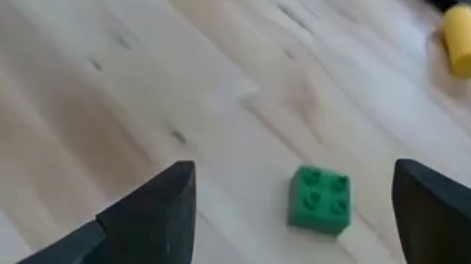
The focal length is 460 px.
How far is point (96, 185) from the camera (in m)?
0.26
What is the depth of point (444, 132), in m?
0.35
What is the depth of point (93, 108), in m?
0.28
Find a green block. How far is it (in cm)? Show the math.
Position in the image: (320, 199)
Opposite edges: (319, 168), (319, 233)
Size in pixels = 233 − 168 = 65 px
Real size ≈ 3.8 cm
Depth = focal length × real size / size in pixels = 460 × 3.8 / 65 = 26.9 cm
